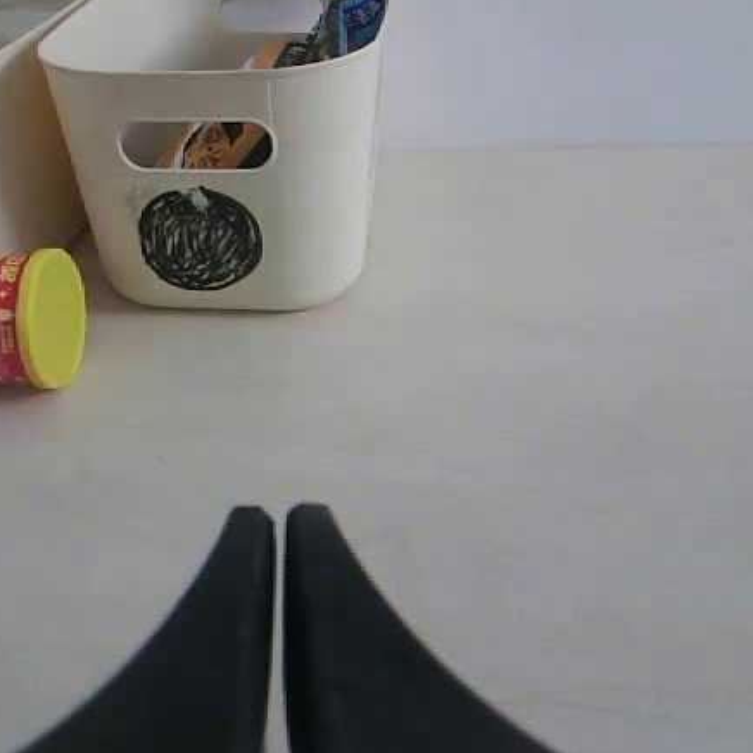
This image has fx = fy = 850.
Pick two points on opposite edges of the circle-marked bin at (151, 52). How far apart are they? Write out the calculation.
Physical size ~ 16.1 cm
Opposite edges: (66, 134), (375, 134)
Size in pixels = 375 - 66 = 309 px
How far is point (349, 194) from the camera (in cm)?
45.8
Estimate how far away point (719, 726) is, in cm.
27.4
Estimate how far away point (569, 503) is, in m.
0.356
